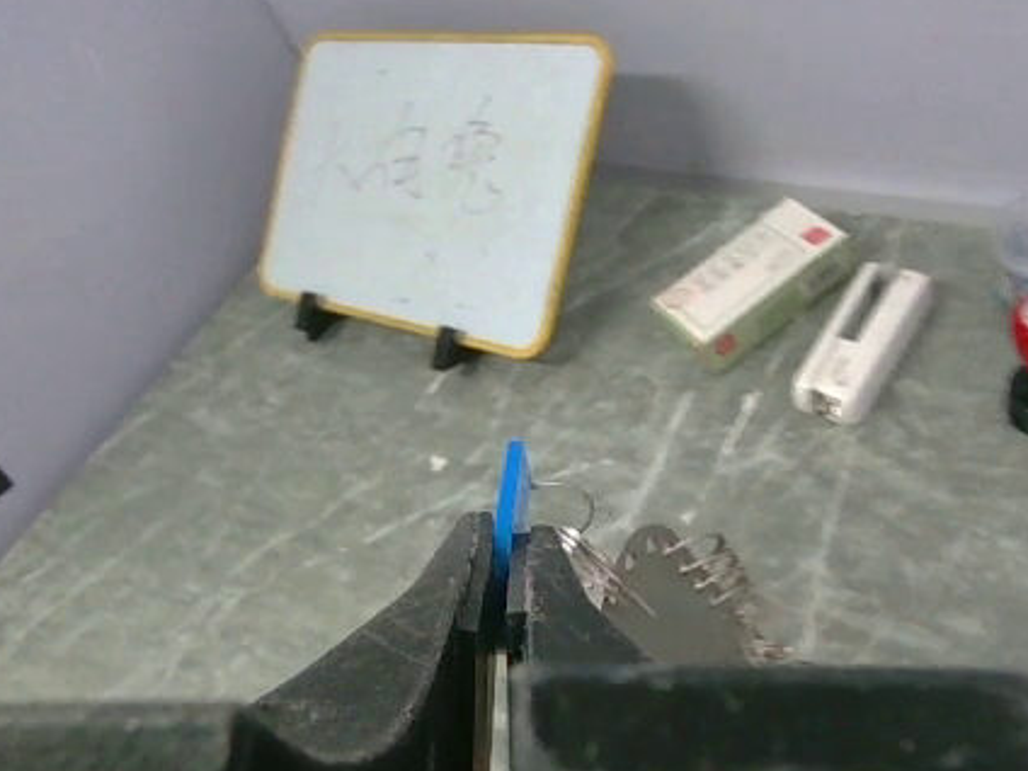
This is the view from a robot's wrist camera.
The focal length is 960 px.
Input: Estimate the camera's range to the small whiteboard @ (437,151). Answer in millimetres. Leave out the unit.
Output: 678
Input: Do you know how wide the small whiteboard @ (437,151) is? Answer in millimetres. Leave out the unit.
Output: 208
